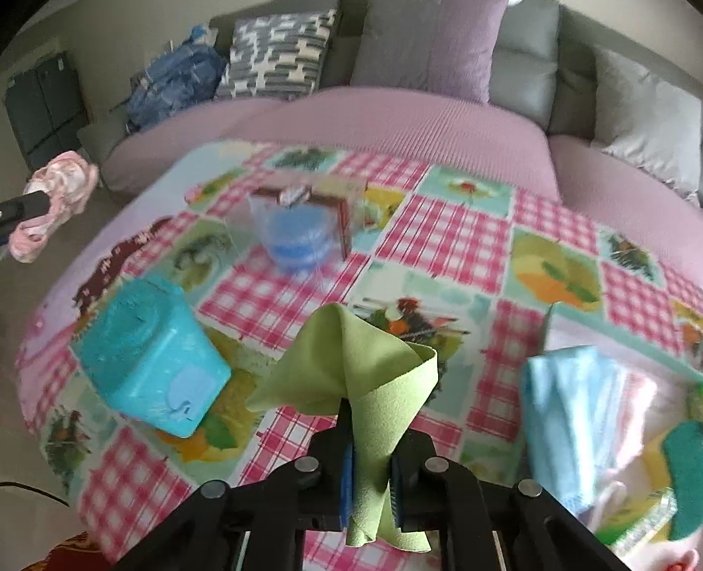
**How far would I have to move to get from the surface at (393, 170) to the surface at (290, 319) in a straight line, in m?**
Approximately 0.264 m.

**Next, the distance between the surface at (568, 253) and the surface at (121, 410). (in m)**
That's roughly 0.420 m.

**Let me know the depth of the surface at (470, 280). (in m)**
It's roughly 0.262 m from the lens.

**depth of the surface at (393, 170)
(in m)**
Its depth is about 0.399 m.

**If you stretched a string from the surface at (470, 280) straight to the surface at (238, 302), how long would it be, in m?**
Around 0.211 m.

